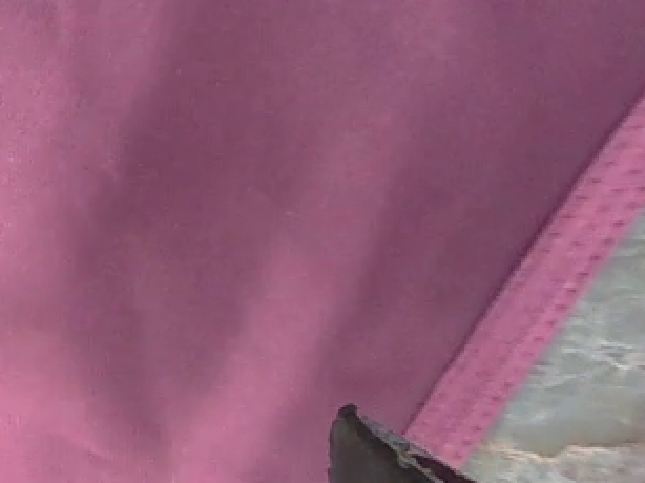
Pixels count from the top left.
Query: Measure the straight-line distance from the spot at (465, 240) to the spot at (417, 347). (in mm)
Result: The segment joining the spot at (465, 240) and the spot at (417, 347) has a length of 22 millimetres.
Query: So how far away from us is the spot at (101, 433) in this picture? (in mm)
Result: The spot at (101, 433) is at a depth of 181 millimetres.
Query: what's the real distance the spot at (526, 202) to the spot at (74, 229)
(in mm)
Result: The 3D distance between the spot at (526, 202) and the spot at (74, 229) comes to 80 millimetres.
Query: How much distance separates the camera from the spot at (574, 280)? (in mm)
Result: Looking through the camera, the spot at (574, 280) is about 177 millimetres away.
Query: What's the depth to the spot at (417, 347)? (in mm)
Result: The distance between the camera and the spot at (417, 347) comes out to 179 millimetres.
